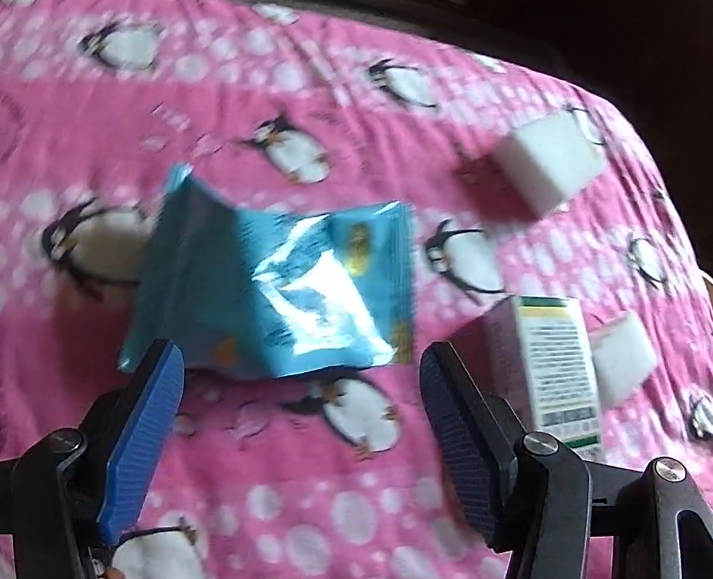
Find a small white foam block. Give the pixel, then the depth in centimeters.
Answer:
[626, 357], 24.5 centimeters

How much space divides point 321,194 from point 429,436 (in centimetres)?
13.5

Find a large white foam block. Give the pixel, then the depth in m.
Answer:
(545, 161), 0.285 m

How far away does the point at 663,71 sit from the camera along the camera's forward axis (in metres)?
1.118

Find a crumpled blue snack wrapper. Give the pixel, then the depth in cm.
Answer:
[276, 296], 17.0 cm

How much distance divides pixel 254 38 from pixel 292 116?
0.238 ft

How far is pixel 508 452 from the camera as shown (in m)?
0.079

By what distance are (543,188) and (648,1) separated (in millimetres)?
1410

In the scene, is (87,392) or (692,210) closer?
(87,392)

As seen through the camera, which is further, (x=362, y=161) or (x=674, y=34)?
(x=674, y=34)

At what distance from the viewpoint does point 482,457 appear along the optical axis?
0.080 m

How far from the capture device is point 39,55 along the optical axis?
209 mm

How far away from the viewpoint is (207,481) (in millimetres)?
172

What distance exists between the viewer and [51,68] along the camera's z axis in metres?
0.210

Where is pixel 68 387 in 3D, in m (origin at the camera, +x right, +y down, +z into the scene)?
(-0.114, 0.043, 0.164)

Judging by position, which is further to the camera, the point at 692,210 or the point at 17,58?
the point at 692,210

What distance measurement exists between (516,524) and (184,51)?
291mm

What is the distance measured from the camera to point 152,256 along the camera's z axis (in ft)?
0.584

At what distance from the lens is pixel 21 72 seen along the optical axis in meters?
0.201

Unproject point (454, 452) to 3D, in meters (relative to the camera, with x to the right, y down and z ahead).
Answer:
(0.021, 0.034, 0.095)
